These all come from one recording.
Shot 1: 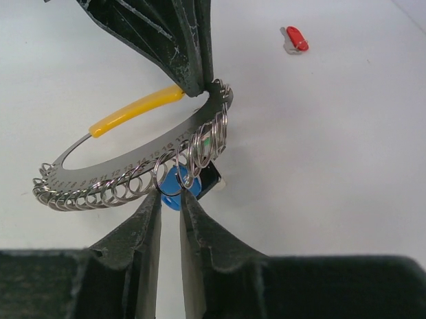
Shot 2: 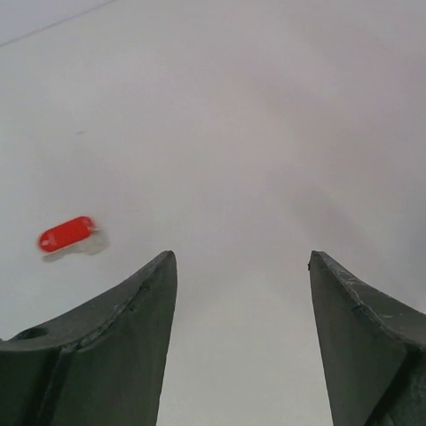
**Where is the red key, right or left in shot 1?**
right

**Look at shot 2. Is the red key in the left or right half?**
left

